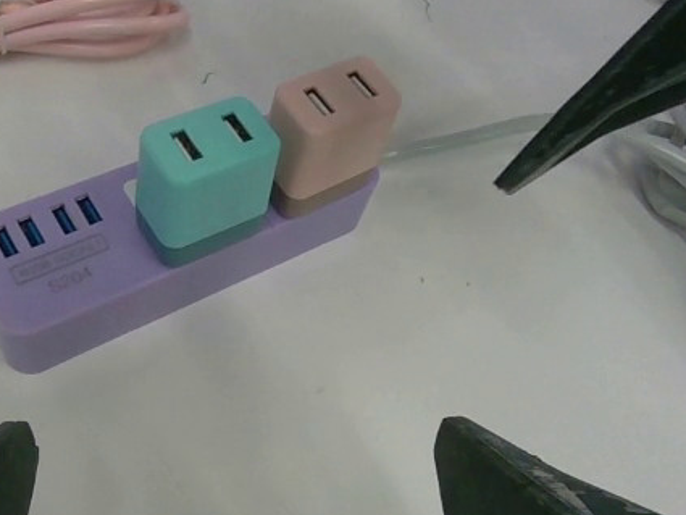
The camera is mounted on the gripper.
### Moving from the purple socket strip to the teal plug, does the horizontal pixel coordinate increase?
yes

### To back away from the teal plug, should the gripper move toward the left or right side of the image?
right

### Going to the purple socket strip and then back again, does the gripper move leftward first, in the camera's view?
yes

